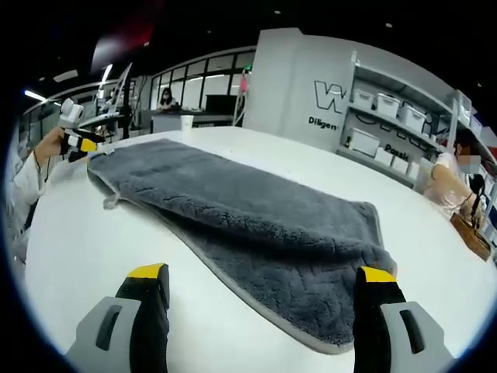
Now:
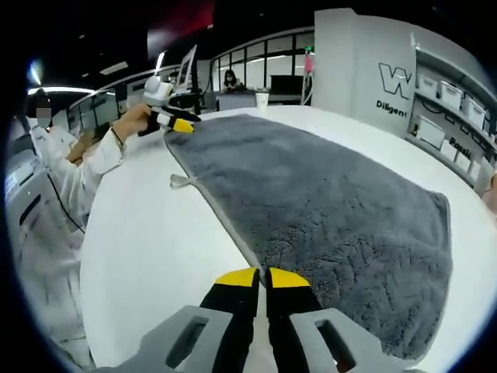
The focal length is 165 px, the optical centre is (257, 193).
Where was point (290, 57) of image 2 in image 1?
[227, 77]
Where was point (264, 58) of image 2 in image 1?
[203, 77]
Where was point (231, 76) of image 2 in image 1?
[168, 94]
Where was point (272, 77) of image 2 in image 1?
[208, 96]
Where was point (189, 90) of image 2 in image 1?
[117, 112]
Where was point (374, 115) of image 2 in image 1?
[306, 131]
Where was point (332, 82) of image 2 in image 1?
[265, 101]
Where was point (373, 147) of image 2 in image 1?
[292, 165]
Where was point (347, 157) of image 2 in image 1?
[256, 180]
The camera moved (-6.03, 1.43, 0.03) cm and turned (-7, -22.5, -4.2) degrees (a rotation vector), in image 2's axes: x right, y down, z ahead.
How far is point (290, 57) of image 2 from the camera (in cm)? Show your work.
Same point in image 1: (227, 77)
Lens distortion: too large to triangulate
Estimated depth ≈ 285.1 cm
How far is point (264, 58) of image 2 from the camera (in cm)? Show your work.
Same point in image 1: (203, 77)
Lens distortion: too large to triangulate
Estimated depth ≈ 334.9 cm
